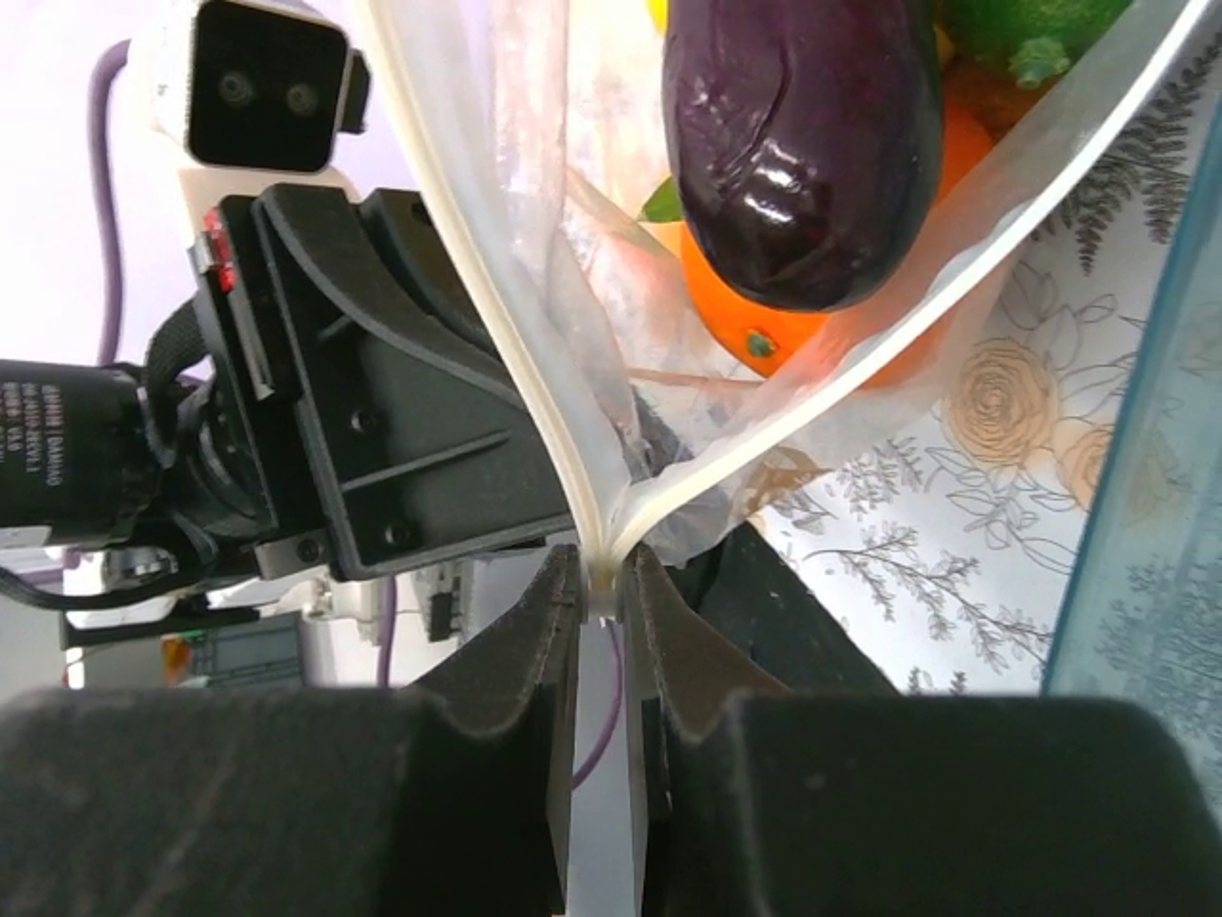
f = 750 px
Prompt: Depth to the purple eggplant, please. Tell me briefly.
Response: Estimated at 13.2 centimeters.

